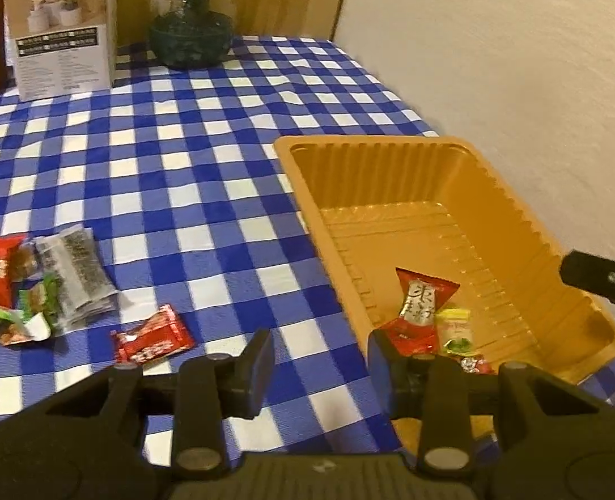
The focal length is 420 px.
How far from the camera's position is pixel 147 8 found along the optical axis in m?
0.555

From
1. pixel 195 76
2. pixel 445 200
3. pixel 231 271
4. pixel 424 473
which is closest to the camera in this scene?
pixel 424 473

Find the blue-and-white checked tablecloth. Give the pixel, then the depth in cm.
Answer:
(176, 172), 40.4 cm

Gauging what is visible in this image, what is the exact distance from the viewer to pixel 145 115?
46.3cm

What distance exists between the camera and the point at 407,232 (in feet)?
1.320

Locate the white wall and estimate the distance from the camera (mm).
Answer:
(562, 92), 369 mm

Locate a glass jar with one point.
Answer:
(193,13)

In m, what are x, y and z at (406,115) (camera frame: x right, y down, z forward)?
(0.140, -0.191, 0.570)

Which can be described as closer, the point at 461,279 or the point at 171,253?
the point at 171,253

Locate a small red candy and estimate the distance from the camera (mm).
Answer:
(153, 343), 265 mm

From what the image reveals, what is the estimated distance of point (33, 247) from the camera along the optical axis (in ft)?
0.995

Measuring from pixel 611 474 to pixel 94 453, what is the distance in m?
0.084

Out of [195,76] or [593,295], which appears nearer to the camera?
[593,295]

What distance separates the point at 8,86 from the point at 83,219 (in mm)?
337

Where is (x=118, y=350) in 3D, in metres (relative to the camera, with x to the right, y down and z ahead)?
(-0.128, 0.069, 0.262)

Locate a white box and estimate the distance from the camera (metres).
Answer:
(63, 21), 0.397 metres

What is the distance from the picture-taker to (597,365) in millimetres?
242

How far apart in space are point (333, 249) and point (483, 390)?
190 millimetres

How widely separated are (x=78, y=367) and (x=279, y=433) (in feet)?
0.469

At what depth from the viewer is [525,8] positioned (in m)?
0.377

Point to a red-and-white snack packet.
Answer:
[420,310]

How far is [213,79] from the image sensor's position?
54.8 cm

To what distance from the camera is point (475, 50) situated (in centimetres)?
46.3
